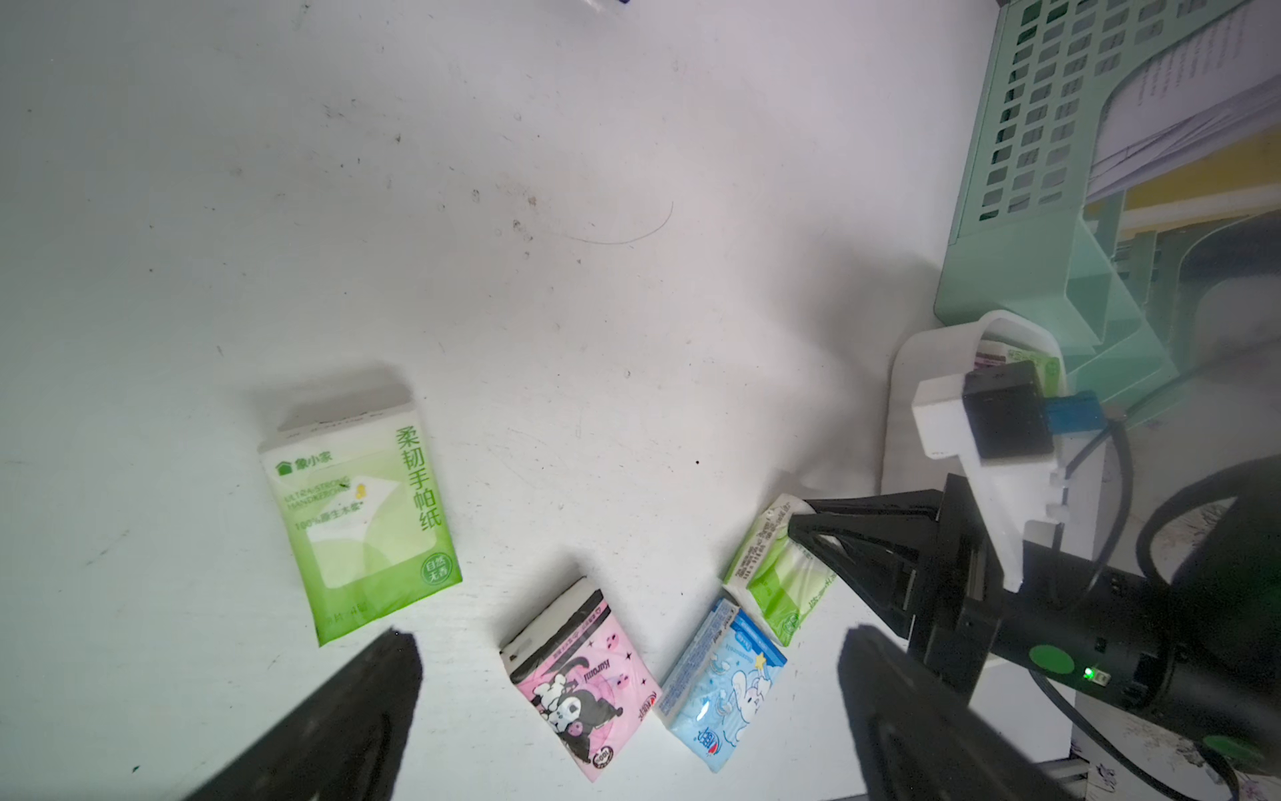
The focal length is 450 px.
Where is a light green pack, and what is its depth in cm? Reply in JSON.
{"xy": [349, 471], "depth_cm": 16.8}
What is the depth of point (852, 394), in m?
0.350
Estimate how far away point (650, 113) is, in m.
0.260
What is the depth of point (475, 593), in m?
0.218
